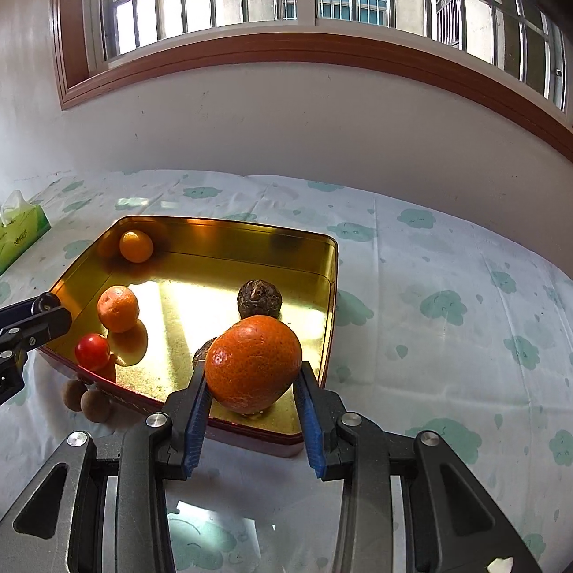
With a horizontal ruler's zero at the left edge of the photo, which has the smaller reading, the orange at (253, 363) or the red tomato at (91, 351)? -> the red tomato
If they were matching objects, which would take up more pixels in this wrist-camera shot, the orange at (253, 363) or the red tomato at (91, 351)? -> the orange
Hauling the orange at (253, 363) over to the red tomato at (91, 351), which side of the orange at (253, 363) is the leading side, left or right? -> left
